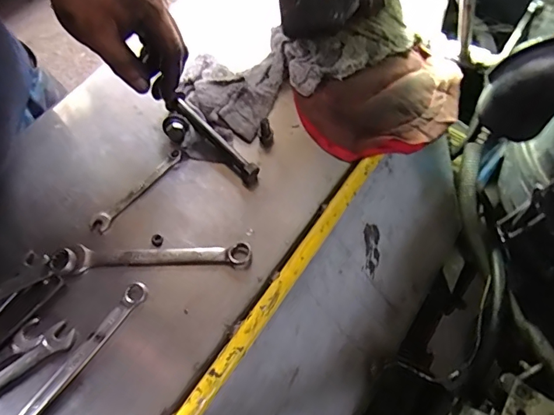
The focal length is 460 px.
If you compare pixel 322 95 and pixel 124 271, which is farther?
pixel 322 95

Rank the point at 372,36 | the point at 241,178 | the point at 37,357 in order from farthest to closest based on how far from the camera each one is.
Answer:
the point at 372,36 → the point at 241,178 → the point at 37,357

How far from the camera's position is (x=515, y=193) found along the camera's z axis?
1.691 feet

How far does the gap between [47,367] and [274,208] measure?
9.23 inches

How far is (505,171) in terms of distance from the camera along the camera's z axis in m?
0.545

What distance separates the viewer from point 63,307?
0.393m

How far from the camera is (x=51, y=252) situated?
420mm

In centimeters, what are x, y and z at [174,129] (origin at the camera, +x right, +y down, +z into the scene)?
(-10.4, -7.9, 46.8)

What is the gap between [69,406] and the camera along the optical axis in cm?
35.8

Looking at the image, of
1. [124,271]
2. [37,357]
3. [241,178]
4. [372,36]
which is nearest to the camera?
[37,357]

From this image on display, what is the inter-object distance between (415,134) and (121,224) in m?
0.302

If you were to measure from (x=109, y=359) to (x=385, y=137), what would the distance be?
0.329 m

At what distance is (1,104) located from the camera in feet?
1.207

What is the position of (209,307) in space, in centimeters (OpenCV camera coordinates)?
(-5.8, 8.6, 39.6)

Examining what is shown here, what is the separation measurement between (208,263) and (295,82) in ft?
0.744

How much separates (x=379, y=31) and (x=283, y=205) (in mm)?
233

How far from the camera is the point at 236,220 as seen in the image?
440 mm

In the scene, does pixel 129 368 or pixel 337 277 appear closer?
pixel 129 368

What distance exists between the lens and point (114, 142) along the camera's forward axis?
48.4 centimetres

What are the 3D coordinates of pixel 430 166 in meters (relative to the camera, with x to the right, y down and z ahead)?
(0.191, -0.050, 0.576)

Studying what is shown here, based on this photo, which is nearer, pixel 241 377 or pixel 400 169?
pixel 241 377

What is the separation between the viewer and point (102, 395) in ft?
1.188

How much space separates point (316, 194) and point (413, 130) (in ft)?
0.397
